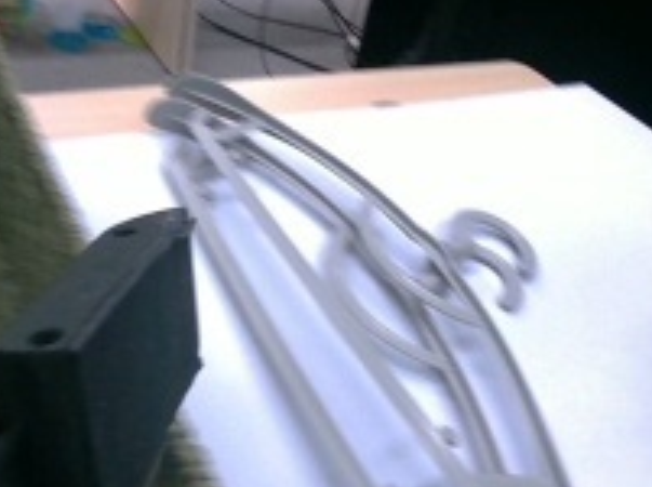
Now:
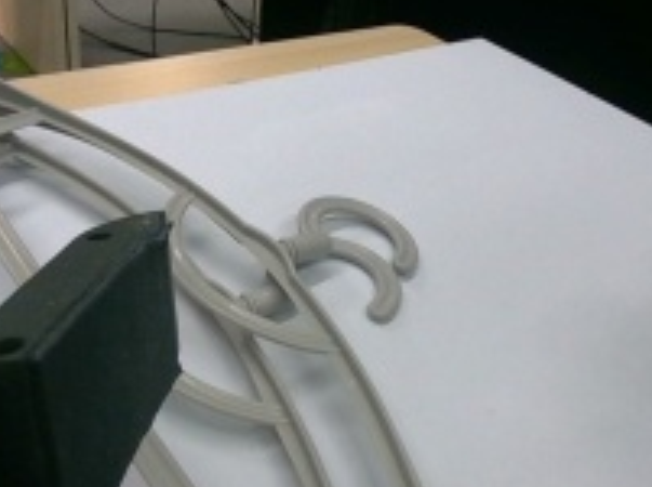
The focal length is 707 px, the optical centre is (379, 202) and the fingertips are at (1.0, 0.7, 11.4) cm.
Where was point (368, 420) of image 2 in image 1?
[506, 375]
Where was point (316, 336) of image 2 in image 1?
[469, 312]
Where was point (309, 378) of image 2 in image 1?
[464, 341]
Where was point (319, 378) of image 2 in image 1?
[470, 342]
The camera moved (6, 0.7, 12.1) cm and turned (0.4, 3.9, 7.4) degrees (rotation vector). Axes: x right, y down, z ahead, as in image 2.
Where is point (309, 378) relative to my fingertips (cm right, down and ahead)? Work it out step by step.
Same point in image 1: (464, 341)
Lens distortion: small
Corrected for the turn = (464, 341) rotated by (-0.4, -3.9, -7.4) degrees = (433, 336)
Shift in x = 433 − 309 = 124 px
Pixels from centre = 433 − 379 = 54 px
Depth = (focal length × move right − pixels from centre × move ahead) / shift = (707 × 6 − 54 × 12.1) / 124 = (4242 − 653.4) / 124 = 3588.6 / 124 = 28.9 cm
Right of the camera = (x − centre x) × depth / focal length = (309 − 379) × 28.9 / 707 = -2.9 cm
Down from the camera = (y − centre y) × depth / focal length = (378 − 202) × 28.9 / 707 = 7.2 cm
Offset = (right, down, depth) − fingertips = (-2.9, 7.2, 28.9) − (1.0, 0.7, 11.4) = (-3.9, 6.5, 17.5) cm
Between the fingers? no
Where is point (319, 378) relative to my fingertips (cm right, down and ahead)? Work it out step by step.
Same point in image 1: (470, 342)
Lens distortion: small
Corrected for the turn = (470, 342) rotated by (-0.4, -3.9, -7.4) degrees = (439, 336)
Shift in x = 439 − 319 = 120 px
Pixels from centre = 439 − 379 = 60 px
Depth = (focal length × move right − pixels from centre × move ahead) / shift = (707 × 6 − 60 × 12.1) / 120 = (4242 − 726) / 120 = 3516 / 120 = 29.3 cm
Right of the camera = (x − centre x) × depth / focal length = (319 − 379) × 29.3 / 707 = -2.5 cm
Down from the camera = (y − centre y) × depth / focal length = (378 − 202) × 29.3 / 707 = 7.3 cm
Offset = (right, down, depth) − fingertips = (-2.5, 7.3, 29.3) − (1.0, 0.7, 11.4) = (-3.5, 6.6, 17.9) cm
Between the fingers? no
